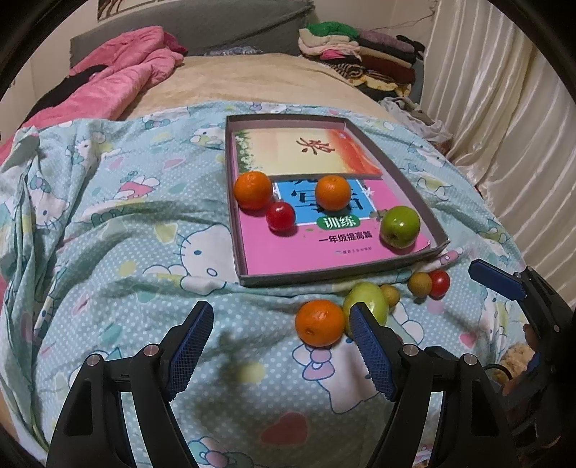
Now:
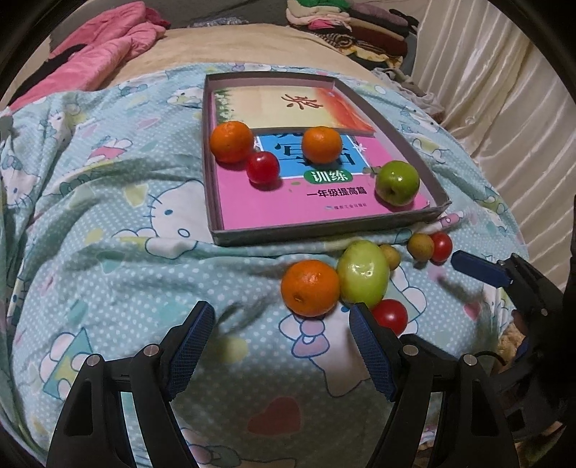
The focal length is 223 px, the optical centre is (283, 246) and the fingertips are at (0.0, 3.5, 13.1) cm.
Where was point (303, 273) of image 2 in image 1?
[314, 311]
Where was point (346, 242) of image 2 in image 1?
[352, 283]
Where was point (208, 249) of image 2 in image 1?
[235, 289]
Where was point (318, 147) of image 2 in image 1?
[329, 197]
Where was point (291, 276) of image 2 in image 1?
[304, 313]
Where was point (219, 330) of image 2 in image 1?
[240, 354]
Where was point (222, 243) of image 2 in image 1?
[247, 285]
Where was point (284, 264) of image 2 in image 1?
[298, 303]
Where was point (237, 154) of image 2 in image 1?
[258, 203]
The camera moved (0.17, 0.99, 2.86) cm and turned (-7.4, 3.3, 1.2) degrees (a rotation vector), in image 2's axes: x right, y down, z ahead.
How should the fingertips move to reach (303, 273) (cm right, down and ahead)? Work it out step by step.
Same point in image 1: (314, 311)
Lens distortion: small
Without the rotation = (314, 311) rotated by (7.4, -3.3, -1.2) degrees = (301, 280)
Disparity in y = 280 - 273 = 7 px, too small to triangulate
Depth by eye ≈ 13.4 cm
Right of the camera = (x - centre x) · depth / focal length = (303 - 283) · 13.4 / 223 = 1.2 cm
Down from the camera = (y - centre y) · depth / focal length = (273 - 246) · 13.4 / 223 = 1.6 cm
From the fingertips = (right, down, depth) - fingertips = (1.2, 1.6, 13.4) - (0.0, 3.5, 13.1) = (1.2, -1.9, 0.3) cm
Between the fingers? maybe
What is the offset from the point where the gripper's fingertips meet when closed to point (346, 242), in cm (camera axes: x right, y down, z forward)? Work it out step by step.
Same point in image 1: (352, 283)
Lens distortion: too large to triangulate
Depth by eye ≈ 15.7 cm
Right of the camera ≈ 4.6 cm
Down from the camera ≈ -0.3 cm
From the fingertips = (right, down, depth) - fingertips = (4.6, -0.3, 15.7) - (0.0, 3.5, 13.1) = (4.6, -3.8, 2.6) cm
Between the fingers? no
